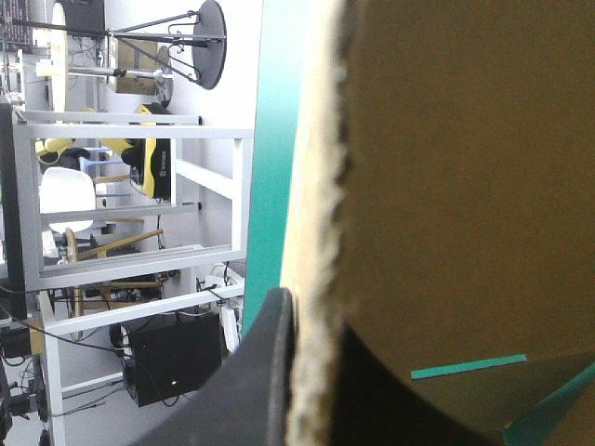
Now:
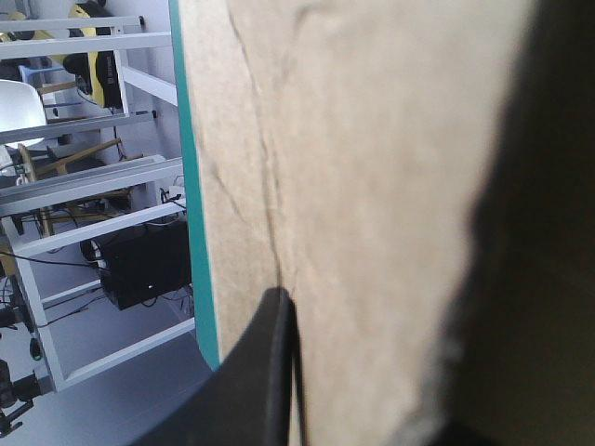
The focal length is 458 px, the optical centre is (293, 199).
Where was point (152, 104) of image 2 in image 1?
[198, 196]
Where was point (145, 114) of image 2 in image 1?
[190, 205]
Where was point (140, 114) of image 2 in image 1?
[186, 205]
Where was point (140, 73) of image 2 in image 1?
[192, 165]
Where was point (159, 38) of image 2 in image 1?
[214, 130]
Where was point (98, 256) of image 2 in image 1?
[125, 344]
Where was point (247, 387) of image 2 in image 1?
on the gripper
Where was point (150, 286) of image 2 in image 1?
[173, 382]
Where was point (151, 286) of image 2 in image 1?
[174, 382]
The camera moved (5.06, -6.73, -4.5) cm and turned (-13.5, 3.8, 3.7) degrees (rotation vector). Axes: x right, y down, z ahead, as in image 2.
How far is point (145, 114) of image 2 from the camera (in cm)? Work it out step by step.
In image 1: (190, 205)
Lens distortion: small
With the camera's turn undone = (190, 205) rotated by (13.5, -3.8, -3.7) degrees = (152, 103)
Shift in y = 103 - 114 = -11 px
Pixels from centre = 103 - 199 = -96 px
Depth = (focal length * move down - pixels from centre * move ahead) / shift = (458 * (-6.73) - (-96) * (-4.5)) / (-11) = (-3082.34 - 432) / (-11) = -3514.34 / (-11) = 319.5 cm
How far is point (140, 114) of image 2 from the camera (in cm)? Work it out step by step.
In image 1: (186, 205)
Lens distortion: small
With the camera's turn undone = (186, 205) rotated by (13.5, -3.8, -3.7) degrees = (147, 103)
Shift in y = 103 - 114 = -11 px
Pixels from centre = 103 - 199 = -96 px
Depth = (focal length * move down - pixels from centre * move ahead) / shift = (458 * (-6.73) - (-96) * (-4.5)) / (-11) = (-3082.34 - 432) / (-11) = -3514.34 / (-11) = 319.5 cm
